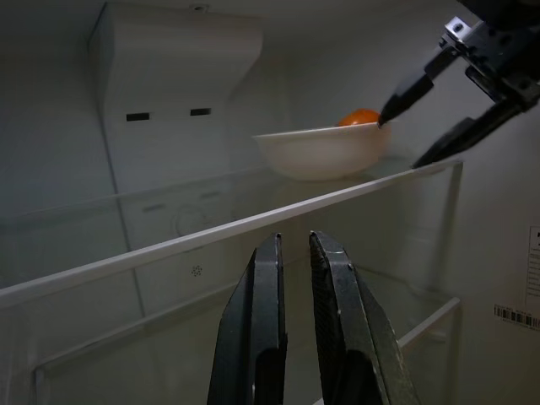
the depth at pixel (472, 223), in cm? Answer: Around 38.0cm
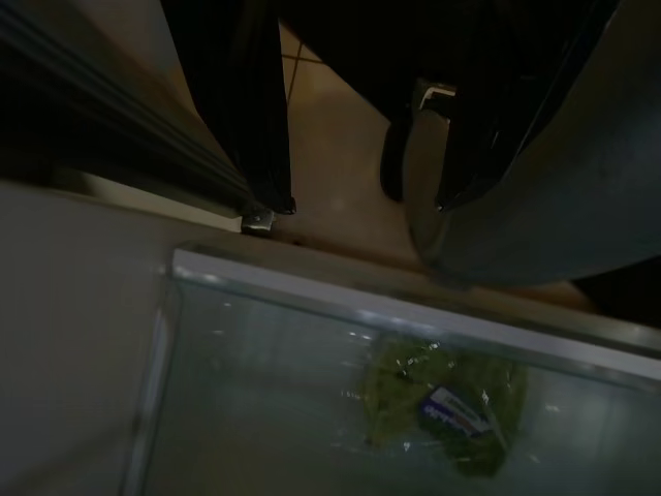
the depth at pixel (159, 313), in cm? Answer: Around 26.2cm
